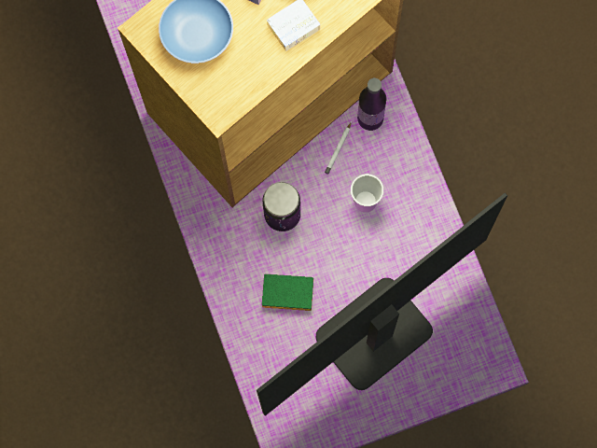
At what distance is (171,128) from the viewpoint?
10.789 feet

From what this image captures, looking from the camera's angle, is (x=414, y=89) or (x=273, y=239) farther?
(x=414, y=89)

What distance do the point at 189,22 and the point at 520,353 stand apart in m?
1.650

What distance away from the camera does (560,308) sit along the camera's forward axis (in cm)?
416.8

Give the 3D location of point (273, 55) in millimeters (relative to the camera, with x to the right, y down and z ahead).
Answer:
(-48, -324, 2903)

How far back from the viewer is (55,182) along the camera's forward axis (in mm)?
4269

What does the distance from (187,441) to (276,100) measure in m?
1.289

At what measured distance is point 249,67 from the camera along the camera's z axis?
114.07 inches

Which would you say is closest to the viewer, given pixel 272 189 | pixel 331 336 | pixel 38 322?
pixel 331 336

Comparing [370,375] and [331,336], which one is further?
[370,375]

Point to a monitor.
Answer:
(374,323)

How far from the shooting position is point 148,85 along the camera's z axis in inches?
122.56

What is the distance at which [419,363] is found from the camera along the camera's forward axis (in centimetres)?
329.6

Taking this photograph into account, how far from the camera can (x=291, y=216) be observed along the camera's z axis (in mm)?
3258

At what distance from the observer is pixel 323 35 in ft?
9.553

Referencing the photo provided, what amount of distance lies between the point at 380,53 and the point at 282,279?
55.8 centimetres

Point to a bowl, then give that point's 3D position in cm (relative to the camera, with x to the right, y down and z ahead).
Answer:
(196, 29), at (-19.7, -37.6, 291.3)

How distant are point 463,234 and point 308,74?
0.515 metres

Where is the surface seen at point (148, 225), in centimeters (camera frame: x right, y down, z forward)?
(-42.1, 0.4, 423.6)
